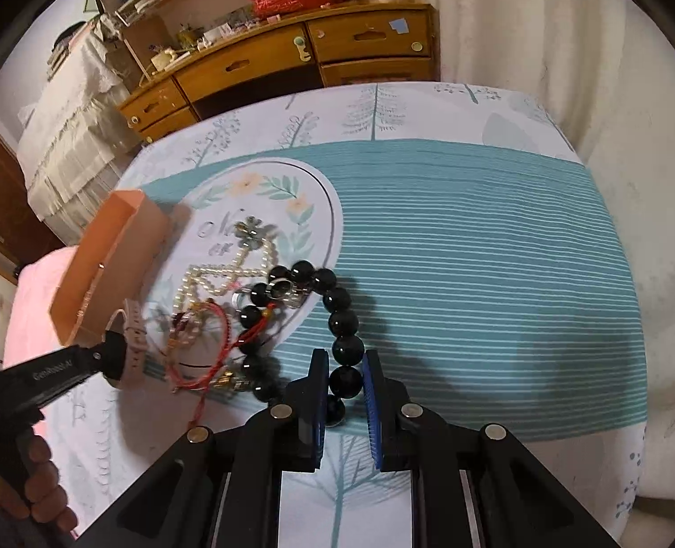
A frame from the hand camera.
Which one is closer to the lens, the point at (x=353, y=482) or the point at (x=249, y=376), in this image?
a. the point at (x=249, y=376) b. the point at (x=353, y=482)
b
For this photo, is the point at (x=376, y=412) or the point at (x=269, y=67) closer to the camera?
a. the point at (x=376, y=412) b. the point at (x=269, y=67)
a
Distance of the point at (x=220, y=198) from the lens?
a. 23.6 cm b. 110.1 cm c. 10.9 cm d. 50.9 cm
a
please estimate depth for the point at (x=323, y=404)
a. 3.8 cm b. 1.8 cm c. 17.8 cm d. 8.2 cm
d
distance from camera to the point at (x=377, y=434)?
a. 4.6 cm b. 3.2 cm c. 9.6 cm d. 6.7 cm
d
